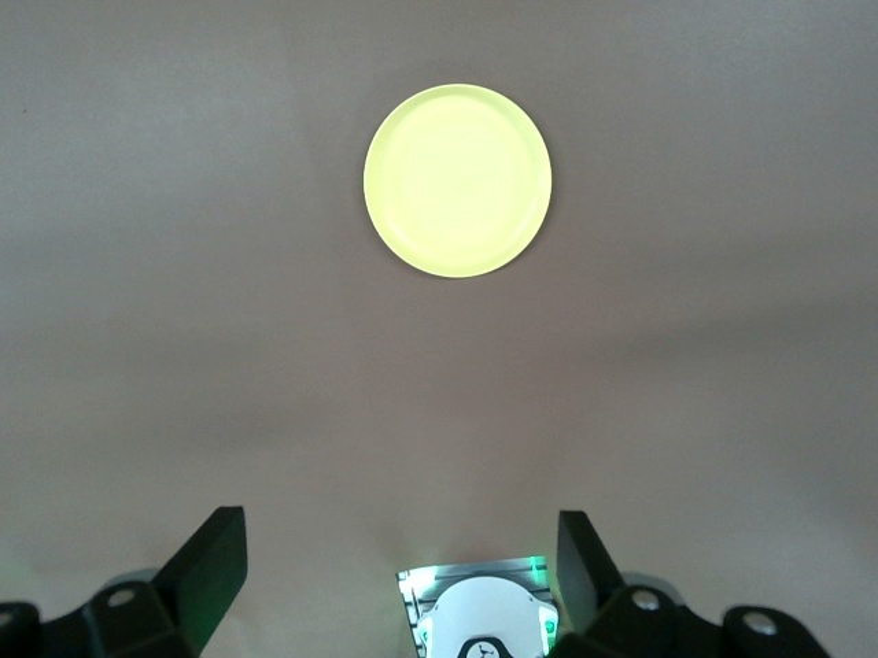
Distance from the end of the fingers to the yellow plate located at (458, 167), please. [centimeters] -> The yellow plate located at (458, 167) lies roughly 43.0 centimeters from the fingertips.
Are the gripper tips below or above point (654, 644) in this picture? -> In the picture, the gripper tips are above point (654, 644).
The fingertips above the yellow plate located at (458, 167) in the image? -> No.
